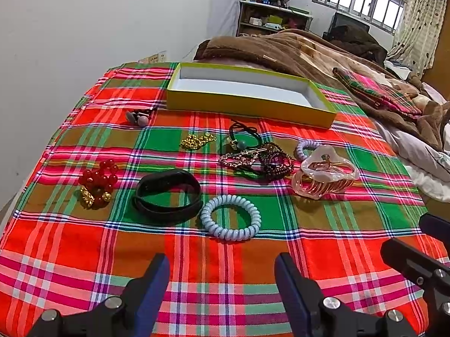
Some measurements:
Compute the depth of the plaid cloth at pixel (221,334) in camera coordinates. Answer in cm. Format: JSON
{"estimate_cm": 14.5}
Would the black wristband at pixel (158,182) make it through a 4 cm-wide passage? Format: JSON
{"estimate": false}
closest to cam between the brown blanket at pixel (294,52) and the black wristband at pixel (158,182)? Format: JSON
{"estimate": "black wristband"}
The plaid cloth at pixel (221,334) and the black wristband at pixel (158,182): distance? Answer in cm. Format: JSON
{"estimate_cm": 14.9}
